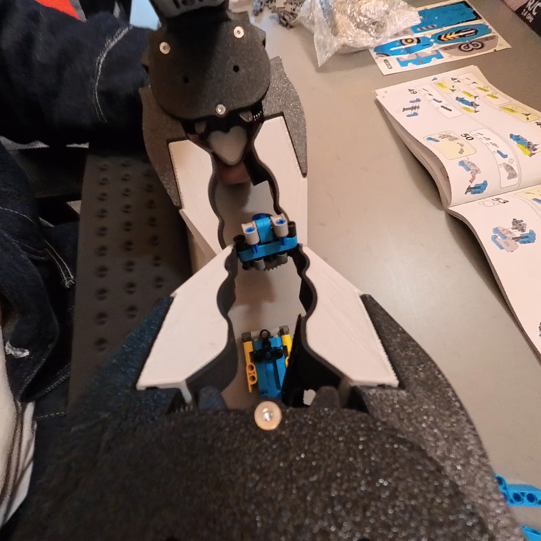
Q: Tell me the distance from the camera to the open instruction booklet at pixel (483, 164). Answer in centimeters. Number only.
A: 21
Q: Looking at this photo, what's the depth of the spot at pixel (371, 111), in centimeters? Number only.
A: 28
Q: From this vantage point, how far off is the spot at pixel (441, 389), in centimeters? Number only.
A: 6
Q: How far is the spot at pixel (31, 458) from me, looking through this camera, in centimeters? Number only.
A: 21
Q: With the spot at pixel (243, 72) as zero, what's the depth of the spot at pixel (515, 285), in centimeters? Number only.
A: 5
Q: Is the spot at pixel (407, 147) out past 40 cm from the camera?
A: No.
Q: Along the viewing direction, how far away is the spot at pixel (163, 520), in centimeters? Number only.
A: 4
